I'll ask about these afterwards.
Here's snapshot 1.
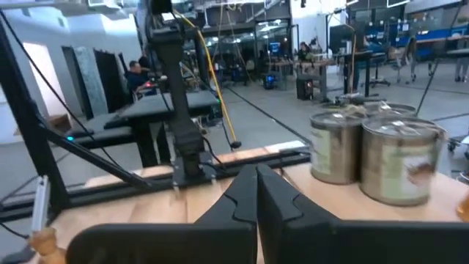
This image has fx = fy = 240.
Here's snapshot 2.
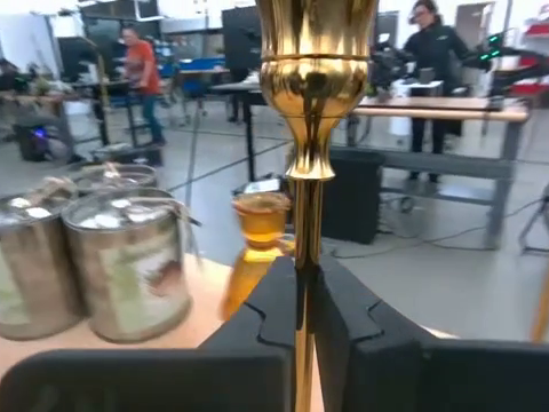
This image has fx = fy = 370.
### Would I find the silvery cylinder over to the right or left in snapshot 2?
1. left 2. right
1

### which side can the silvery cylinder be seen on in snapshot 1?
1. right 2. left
1

